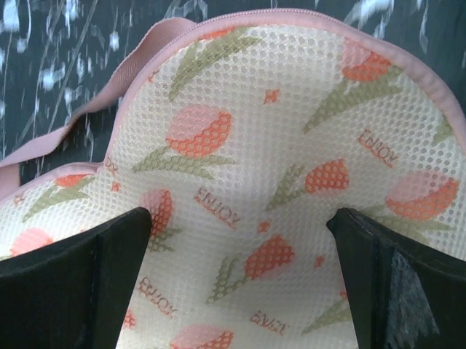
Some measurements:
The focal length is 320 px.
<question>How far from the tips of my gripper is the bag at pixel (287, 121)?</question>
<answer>About 4.9 cm.</answer>
